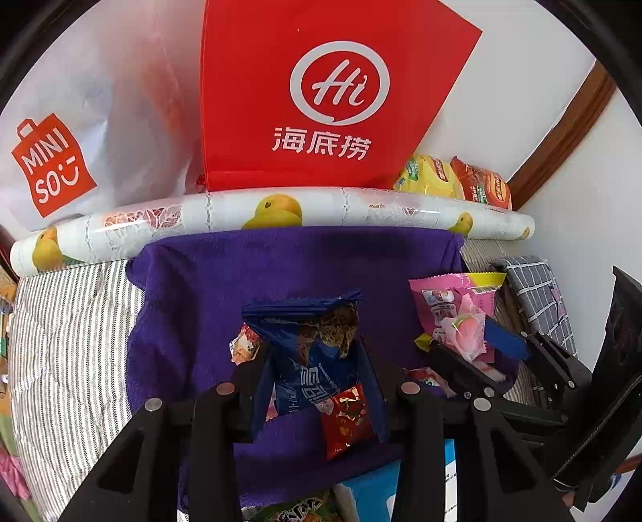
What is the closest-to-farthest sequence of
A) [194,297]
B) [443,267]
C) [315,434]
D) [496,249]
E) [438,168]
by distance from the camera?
[315,434] < [194,297] < [443,267] < [438,168] < [496,249]

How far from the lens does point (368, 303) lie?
0.774ft

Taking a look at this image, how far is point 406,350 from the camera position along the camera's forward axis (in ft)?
0.723

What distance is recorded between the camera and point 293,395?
108mm

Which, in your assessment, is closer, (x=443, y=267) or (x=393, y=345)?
(x=393, y=345)

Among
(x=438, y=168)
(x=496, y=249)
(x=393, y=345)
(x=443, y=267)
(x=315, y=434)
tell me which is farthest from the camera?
(x=496, y=249)

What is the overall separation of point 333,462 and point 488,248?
0.409m

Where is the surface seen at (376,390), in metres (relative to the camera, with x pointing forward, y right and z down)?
(0.079, 0.021, 0.039)

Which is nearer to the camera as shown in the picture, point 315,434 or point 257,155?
point 315,434

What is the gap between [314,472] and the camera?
0.133 meters

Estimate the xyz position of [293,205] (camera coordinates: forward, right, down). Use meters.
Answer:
(0.205, -0.020, -0.064)

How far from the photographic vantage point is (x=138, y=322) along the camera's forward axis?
0.450ft

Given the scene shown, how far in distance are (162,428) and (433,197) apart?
0.320 meters

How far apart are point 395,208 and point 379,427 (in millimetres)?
219

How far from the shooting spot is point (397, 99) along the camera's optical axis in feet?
0.558

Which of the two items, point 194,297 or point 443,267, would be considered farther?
point 443,267

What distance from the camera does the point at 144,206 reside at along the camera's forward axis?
166 millimetres

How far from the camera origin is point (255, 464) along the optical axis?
141 millimetres

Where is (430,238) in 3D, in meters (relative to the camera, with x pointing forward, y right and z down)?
(0.268, 0.135, -0.048)

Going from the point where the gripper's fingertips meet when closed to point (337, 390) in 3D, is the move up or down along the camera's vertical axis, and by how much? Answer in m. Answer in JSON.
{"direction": "down", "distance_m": 0.020}

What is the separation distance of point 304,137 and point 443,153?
0.327m

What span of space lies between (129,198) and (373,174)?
0.840ft

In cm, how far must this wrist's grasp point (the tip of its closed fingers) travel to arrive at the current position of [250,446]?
10.5

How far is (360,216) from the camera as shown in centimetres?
23.1

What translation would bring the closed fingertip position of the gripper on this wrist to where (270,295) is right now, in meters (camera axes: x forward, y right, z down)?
(0.085, -0.041, -0.020)

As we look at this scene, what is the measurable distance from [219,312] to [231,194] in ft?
0.329

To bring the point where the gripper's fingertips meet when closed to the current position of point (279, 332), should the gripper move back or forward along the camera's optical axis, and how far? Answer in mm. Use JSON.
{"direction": "back", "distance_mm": 33}
